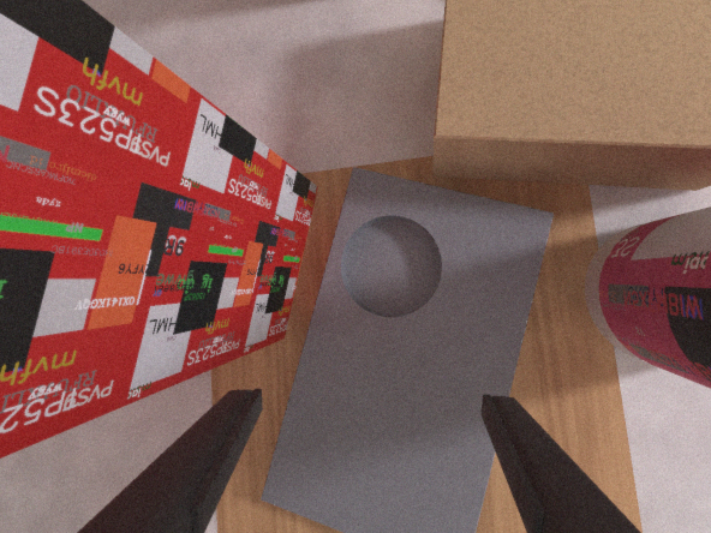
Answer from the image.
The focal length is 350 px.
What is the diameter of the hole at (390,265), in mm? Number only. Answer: 50
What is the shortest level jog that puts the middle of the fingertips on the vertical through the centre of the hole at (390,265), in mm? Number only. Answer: 45
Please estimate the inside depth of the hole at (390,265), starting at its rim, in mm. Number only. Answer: 11
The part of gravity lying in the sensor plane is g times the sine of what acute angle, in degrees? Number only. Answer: 12
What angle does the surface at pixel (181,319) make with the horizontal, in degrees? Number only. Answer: 90
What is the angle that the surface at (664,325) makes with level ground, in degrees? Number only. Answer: 90
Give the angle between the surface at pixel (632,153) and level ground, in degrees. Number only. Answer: 90
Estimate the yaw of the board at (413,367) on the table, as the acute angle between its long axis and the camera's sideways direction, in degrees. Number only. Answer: 75
